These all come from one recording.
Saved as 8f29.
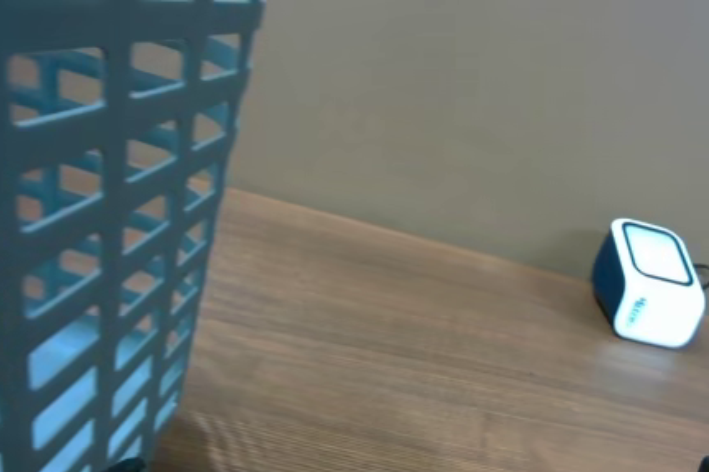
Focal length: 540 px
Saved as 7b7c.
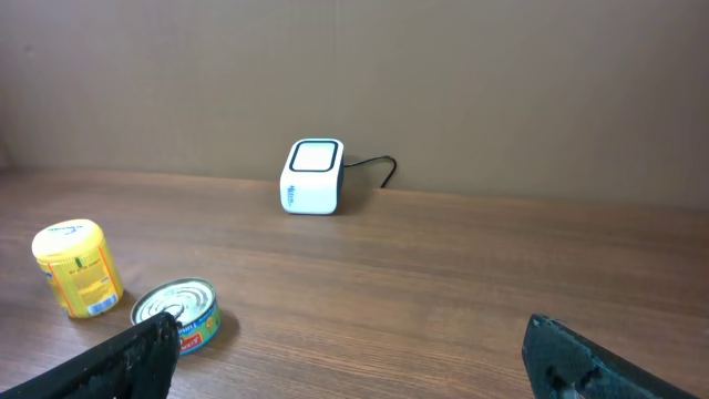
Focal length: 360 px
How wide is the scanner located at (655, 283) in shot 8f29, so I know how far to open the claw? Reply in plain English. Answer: The true width of the scanner located at (655, 283) in shot 8f29 is 125 millimetres.
